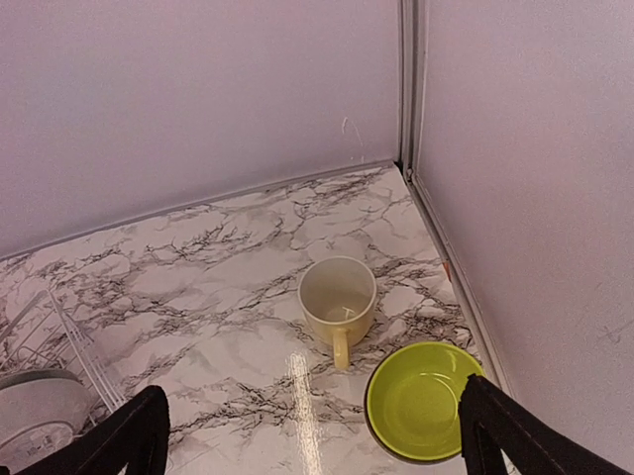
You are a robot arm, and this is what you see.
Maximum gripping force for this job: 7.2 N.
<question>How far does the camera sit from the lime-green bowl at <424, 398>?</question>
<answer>29.7 cm</answer>
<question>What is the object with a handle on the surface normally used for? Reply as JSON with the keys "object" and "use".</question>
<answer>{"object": "mug", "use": "holding drinks"}</answer>
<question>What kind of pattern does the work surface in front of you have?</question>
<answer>White marble with dark veins</answer>
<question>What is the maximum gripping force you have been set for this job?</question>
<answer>7.2 N</answer>
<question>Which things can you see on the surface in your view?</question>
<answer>I can see a cream mug, a green bowl, and a wire rack holding dishes at the left edge.</answer>
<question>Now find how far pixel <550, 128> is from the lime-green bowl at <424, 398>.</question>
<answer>27.7 cm</answer>
